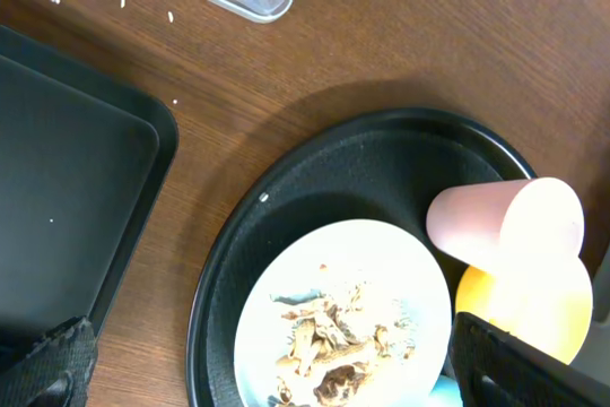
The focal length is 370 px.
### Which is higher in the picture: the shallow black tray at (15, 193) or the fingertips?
the shallow black tray at (15, 193)

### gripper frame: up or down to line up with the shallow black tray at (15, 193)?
down

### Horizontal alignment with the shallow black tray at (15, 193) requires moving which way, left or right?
left

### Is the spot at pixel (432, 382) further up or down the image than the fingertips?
down

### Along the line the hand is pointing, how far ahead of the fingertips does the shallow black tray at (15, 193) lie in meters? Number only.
0.133

